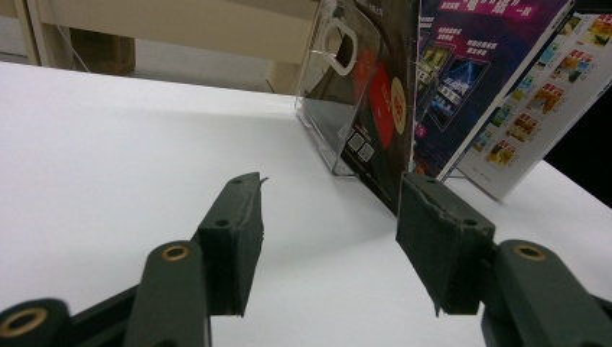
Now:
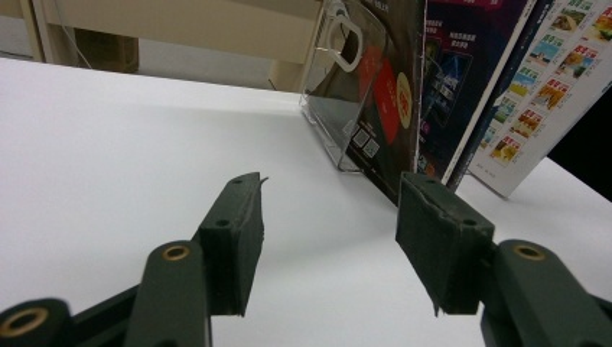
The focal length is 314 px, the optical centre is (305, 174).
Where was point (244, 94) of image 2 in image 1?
[239, 97]
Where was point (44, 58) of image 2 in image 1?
[38, 58]
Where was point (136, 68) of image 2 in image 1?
[132, 68]
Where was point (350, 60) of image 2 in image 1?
[344, 63]
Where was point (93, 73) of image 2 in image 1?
[87, 75]
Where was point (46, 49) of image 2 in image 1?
[41, 50]
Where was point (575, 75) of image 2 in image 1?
[570, 80]
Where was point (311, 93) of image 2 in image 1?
[307, 95]
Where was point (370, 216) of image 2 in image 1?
[364, 221]
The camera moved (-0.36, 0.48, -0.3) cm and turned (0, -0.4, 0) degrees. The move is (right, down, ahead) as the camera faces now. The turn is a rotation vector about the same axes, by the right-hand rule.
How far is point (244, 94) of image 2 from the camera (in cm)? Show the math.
Same point in image 1: (239, 97)
Lens distortion: small
Without the rotation = (239, 97) rotated by (0, 0.4, 0) degrees = (241, 97)
Shift in x = 241 − 244 = -3 px, too small to triangulate
Estimated depth ≈ 42.8 cm
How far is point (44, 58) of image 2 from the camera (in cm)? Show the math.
Same point in image 1: (38, 58)
Lens distortion: small
Without the rotation = (38, 58) rotated by (0, 0.4, 0) degrees = (42, 59)
Shift in x = 42 − 44 = -2 px, too small to triangulate
Estimated depth ≈ 129.3 cm
